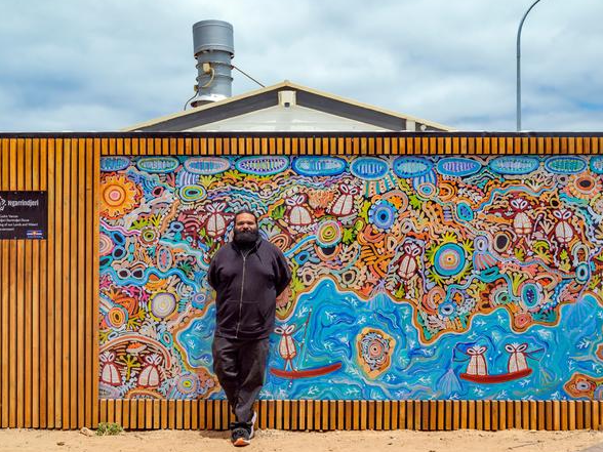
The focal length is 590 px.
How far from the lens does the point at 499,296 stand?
16.5 ft

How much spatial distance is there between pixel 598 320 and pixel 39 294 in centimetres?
475

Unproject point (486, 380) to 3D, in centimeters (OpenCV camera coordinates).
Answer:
(156, 131, 502)

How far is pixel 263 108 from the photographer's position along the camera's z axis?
11.9 m

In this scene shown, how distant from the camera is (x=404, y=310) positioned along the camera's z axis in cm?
504

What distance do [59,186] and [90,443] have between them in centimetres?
213

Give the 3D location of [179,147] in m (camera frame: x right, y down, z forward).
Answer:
(-1.03, -0.67, 5.02)

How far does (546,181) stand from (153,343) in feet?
11.8

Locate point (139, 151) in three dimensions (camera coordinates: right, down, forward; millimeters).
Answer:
(-1372, -636, 5021)

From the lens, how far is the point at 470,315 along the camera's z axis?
5032 millimetres

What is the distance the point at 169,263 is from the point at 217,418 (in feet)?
4.48

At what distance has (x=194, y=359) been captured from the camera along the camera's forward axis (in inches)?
197

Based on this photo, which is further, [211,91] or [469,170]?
[211,91]

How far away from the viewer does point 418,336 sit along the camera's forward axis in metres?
5.03

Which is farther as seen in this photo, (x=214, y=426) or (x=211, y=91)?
(x=211, y=91)

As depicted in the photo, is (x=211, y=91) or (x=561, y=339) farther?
(x=211, y=91)

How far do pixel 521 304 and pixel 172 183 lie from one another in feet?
10.3

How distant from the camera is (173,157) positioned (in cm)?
505

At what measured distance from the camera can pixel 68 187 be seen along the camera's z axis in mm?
5046

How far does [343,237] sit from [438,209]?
0.84 m

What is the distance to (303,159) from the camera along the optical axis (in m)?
5.03
